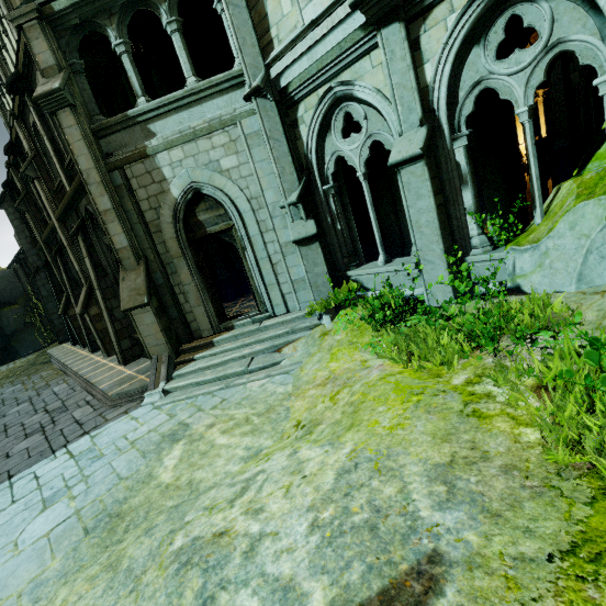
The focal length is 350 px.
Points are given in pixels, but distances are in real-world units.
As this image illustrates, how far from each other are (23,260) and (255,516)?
3748 centimetres

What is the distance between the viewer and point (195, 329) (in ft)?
32.8

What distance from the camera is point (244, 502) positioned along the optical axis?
3705 millimetres

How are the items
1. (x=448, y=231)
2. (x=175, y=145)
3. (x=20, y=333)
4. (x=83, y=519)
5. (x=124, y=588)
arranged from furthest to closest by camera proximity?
(x=20, y=333) > (x=175, y=145) > (x=448, y=231) > (x=83, y=519) > (x=124, y=588)

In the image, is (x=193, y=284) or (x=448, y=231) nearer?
(x=448, y=231)

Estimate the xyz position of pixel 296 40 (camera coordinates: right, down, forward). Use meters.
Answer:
(-0.14, -5.28, 7.24)

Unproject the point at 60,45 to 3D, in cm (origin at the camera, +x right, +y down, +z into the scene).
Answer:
(-592, -626, 852)

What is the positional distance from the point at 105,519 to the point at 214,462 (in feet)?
5.38

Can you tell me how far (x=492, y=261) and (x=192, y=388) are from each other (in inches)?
277

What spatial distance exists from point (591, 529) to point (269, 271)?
8.14 m

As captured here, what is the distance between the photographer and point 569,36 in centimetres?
511

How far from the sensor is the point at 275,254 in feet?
31.1

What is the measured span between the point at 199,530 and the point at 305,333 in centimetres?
560

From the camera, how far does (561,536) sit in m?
2.22

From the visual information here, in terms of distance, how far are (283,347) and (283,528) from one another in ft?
18.8

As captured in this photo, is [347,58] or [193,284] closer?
[347,58]

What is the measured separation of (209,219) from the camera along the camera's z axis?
936cm

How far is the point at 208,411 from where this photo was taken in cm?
712

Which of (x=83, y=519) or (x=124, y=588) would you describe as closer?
(x=124, y=588)

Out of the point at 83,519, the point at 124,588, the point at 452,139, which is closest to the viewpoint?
the point at 124,588

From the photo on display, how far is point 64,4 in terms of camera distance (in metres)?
8.05

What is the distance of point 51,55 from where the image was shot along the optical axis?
822 centimetres

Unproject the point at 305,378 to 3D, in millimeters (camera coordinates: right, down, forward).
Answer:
(38, 1509, 6975)
